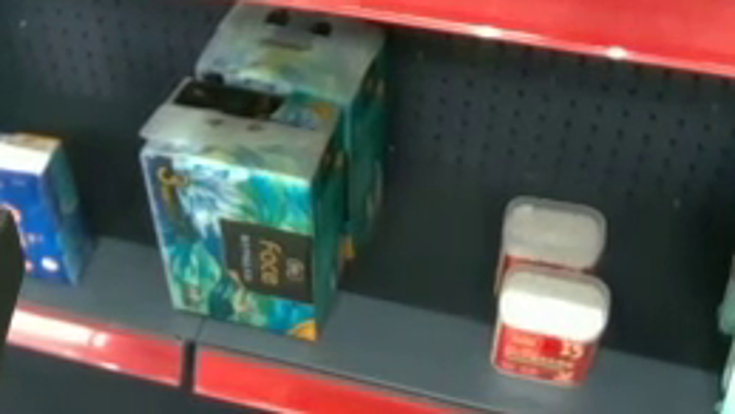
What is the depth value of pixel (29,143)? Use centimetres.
72.7 cm.
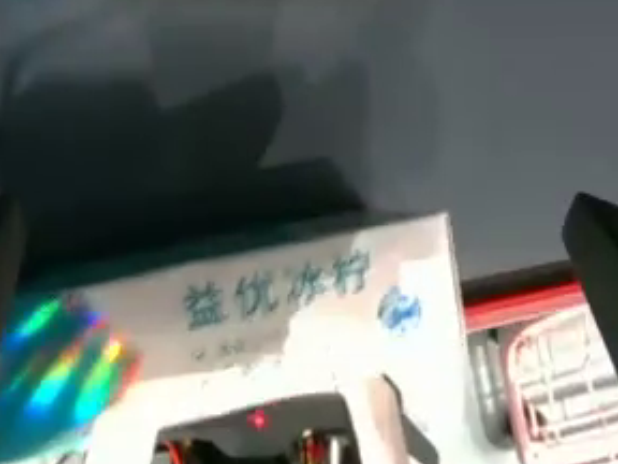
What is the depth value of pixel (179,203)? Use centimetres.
20.9 cm.
